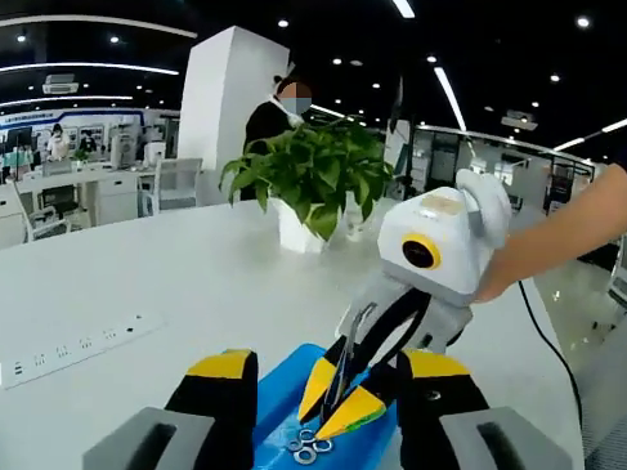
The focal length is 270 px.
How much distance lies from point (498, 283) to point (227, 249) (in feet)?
1.928

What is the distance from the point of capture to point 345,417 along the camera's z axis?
14.0cm

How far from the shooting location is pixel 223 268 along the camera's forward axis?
0.541 m

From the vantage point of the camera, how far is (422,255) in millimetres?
153

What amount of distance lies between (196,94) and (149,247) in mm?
3206

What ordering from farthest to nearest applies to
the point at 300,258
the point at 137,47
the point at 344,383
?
the point at 137,47 → the point at 300,258 → the point at 344,383

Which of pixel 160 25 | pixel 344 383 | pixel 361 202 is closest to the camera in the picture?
pixel 344 383

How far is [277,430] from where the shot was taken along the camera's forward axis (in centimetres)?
20.7

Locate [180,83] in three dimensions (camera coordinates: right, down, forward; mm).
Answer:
(-2694, -3015, 4373)

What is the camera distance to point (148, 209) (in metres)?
2.252

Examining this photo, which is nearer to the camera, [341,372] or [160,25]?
[341,372]

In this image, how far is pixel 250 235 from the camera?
2.537ft

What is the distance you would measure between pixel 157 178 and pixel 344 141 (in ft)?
6.678

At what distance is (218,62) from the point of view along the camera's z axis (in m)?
2.679

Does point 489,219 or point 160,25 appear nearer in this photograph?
point 489,219

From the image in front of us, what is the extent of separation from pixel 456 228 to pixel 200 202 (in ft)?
8.668

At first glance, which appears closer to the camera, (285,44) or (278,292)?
(278,292)

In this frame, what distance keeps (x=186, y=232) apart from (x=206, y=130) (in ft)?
8.815

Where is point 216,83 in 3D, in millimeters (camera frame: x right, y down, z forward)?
(-1167, -1795, 2734)

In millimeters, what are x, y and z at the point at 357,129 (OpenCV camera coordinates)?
(101, -246, 597)

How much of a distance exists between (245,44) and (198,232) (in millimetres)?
3073

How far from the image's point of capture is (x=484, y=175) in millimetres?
148

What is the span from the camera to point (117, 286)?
0.401 metres
